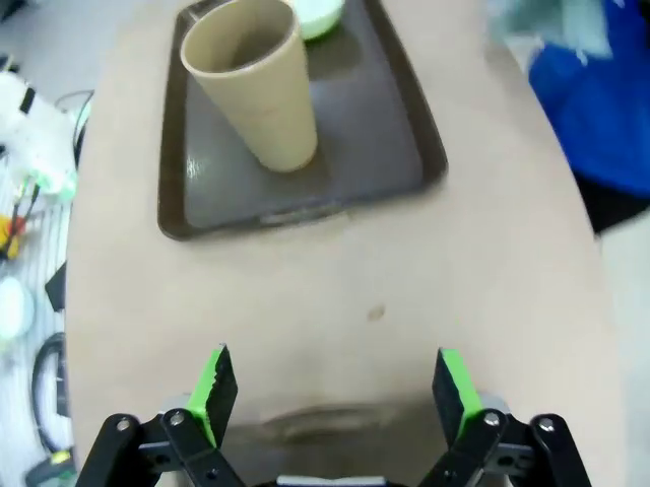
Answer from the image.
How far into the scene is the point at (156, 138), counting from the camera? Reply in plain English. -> Measured from the camera, the point at (156, 138) is 16.1 inches away.
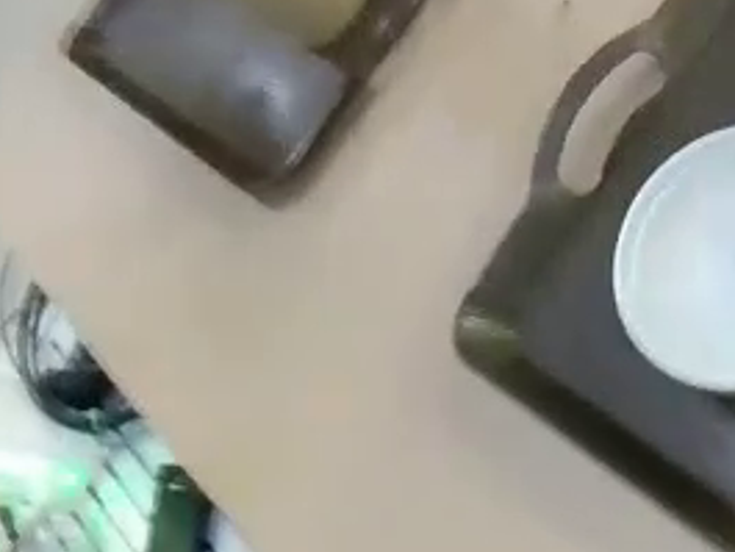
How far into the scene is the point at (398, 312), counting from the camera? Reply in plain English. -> Measured from the camera, the point at (398, 312) is 22.0 inches away.
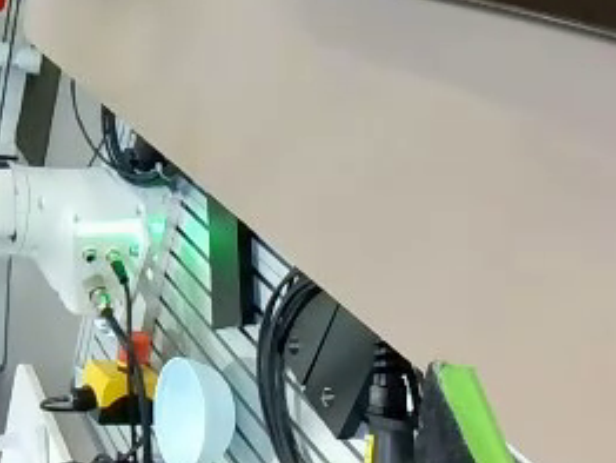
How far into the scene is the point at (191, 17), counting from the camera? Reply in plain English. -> Measured from the camera, the point at (191, 17) is 24.0 inches away.
